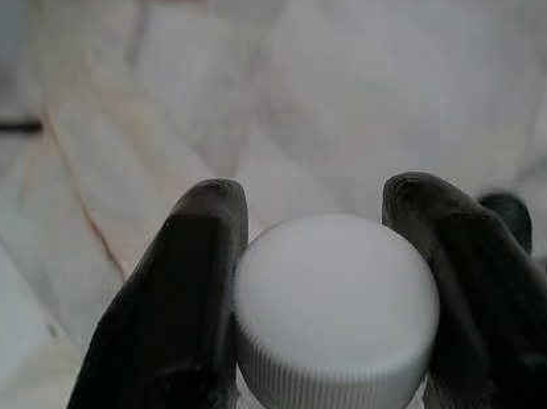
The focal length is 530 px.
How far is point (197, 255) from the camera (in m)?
0.067
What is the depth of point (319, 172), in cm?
68.1
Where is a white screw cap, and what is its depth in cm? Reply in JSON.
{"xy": [333, 323], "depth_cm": 6.6}
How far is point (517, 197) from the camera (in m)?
0.617
